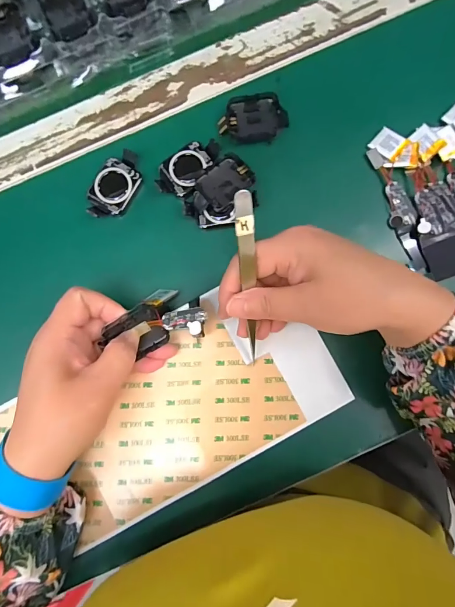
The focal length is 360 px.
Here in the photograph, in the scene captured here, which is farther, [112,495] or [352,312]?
[112,495]

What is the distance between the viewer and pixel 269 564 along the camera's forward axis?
7.18 inches

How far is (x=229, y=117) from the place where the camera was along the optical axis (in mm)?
275

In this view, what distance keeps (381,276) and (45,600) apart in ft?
0.965

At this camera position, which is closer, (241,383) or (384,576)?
(384,576)

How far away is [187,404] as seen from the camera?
0.887ft

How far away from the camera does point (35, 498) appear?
20.6cm

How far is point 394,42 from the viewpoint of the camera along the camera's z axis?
292 millimetres

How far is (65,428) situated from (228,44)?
0.310 m

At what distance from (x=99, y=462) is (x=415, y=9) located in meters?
0.439

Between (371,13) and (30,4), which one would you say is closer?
(30,4)

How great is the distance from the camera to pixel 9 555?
0.199 meters

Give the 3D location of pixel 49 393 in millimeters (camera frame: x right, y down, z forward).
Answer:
(-102, 52, 205)

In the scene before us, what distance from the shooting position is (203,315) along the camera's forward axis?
0.229 m

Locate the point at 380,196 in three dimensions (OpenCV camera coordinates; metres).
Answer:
(0.120, -0.084, 0.280)

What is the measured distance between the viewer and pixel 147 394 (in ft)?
0.895

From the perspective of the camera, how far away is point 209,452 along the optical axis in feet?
0.880

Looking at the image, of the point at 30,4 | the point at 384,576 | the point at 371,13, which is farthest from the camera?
the point at 371,13

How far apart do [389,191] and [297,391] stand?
0.561ft

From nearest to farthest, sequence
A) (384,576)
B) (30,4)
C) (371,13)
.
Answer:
(384,576)
(30,4)
(371,13)

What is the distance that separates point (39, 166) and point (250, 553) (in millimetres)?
308

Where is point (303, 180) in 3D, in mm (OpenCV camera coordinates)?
(62, -100, 289)

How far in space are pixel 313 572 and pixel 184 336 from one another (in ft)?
0.543
